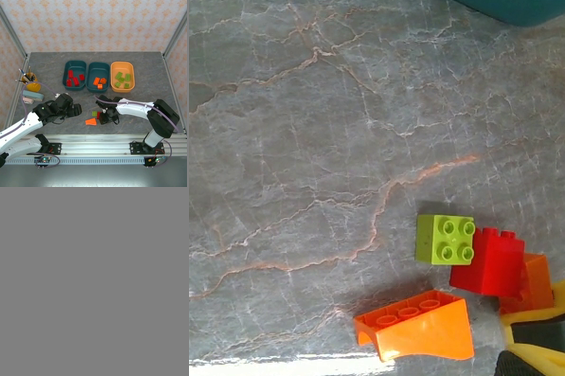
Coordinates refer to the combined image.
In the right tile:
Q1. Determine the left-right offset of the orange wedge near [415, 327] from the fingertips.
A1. right 4.7 centimetres

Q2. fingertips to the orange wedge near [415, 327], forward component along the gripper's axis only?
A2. approx. 10.0 centimetres

